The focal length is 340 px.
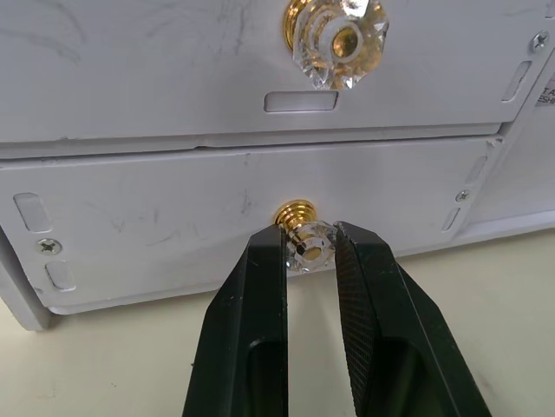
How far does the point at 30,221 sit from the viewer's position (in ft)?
0.270

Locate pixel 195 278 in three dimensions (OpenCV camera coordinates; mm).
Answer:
(-26, 23, 109)

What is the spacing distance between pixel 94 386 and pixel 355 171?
99 mm

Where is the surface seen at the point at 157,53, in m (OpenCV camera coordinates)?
(-0.024, -0.031, 0.068)

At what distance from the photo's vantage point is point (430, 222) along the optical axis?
0.423ft

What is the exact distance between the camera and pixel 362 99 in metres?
0.086

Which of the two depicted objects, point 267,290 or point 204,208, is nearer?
point 267,290

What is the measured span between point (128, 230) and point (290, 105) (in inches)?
2.12

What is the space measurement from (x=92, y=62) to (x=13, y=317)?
98 millimetres

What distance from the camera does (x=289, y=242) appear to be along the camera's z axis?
0.096 metres

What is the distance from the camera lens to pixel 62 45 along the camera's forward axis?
6.3 centimetres

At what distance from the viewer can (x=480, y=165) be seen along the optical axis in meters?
0.118

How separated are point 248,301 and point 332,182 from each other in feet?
0.157

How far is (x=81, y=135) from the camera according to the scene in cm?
7.3

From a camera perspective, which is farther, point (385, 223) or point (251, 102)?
point (385, 223)

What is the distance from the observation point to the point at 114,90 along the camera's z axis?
70 millimetres

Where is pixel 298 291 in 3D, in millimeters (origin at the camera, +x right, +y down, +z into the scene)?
(8, 32, 131)

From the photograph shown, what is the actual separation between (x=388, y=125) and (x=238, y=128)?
41 mm

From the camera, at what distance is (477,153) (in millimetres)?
114
